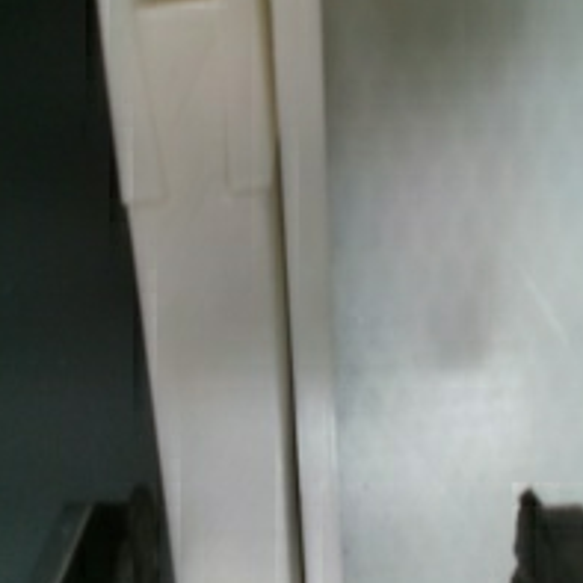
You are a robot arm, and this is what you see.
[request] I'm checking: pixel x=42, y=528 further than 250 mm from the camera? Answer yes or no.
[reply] No
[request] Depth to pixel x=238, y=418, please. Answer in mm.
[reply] 75
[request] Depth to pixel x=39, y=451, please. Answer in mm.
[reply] 113
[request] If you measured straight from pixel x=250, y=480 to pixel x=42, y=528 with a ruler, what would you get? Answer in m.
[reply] 0.069
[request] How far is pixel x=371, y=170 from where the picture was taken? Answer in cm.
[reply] 9.2
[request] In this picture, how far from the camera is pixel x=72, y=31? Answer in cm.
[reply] 9.0
